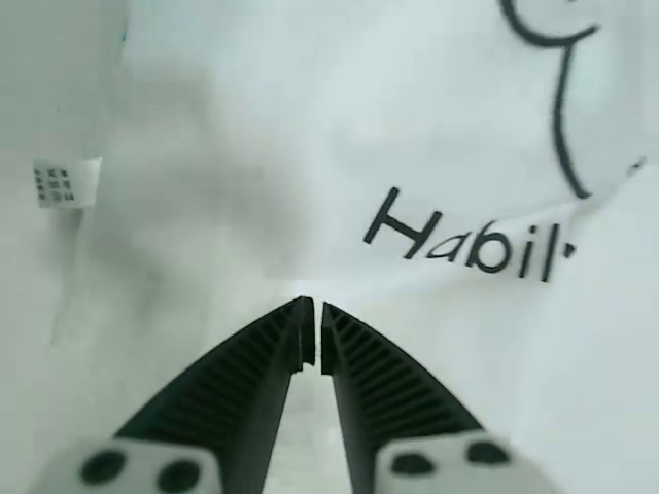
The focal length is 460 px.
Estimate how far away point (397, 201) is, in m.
0.17
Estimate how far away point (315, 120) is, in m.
0.16
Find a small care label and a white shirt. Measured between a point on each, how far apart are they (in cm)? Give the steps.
Small care label: at (59, 180), depth ≈ 16.3 cm
White shirt: at (309, 155), depth ≈ 16.7 cm
Difference across the image ≈ 8.8 cm
Depth difference = 16.7 - 16.3 = 0.4 cm
Straight-line distance = sqrt(difference across the image^2 + depth difference^2) = sqrt(8.8^2 + 0.4^2) = 8.8 cm
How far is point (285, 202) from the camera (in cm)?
17.3
